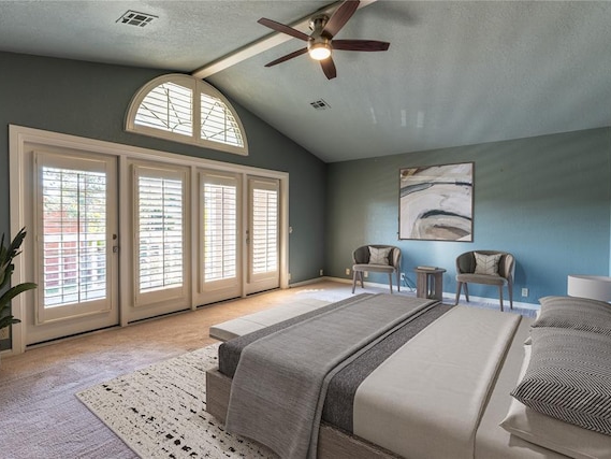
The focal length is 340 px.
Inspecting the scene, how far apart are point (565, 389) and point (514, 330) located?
1.18 meters

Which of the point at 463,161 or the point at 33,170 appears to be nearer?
the point at 33,170

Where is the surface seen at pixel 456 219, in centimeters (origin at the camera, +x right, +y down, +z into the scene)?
(248, -16, 553)

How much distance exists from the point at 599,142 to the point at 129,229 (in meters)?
6.10

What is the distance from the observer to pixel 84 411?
225 centimetres

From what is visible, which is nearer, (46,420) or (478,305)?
(46,420)

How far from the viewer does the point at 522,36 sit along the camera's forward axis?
3082 millimetres

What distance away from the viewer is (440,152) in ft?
18.5

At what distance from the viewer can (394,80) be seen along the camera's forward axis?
4068 mm

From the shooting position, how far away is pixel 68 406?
2296 millimetres

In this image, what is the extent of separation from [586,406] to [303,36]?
3008mm

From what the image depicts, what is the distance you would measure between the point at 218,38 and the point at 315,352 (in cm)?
336

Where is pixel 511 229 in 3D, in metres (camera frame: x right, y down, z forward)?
(3.11, 0.00, 5.09)

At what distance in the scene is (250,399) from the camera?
175cm

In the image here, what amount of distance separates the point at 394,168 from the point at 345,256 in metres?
1.99

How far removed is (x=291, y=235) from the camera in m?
6.33

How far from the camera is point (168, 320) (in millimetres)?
4226

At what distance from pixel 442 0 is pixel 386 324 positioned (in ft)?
8.89

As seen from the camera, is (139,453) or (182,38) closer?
(139,453)

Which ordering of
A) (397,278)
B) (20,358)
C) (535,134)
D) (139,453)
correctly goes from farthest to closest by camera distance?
(397,278), (535,134), (20,358), (139,453)

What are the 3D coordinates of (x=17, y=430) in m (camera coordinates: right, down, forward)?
(-1.73, 1.21, 2.04)

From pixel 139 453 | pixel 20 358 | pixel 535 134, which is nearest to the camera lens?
pixel 139 453

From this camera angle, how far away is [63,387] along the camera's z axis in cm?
256
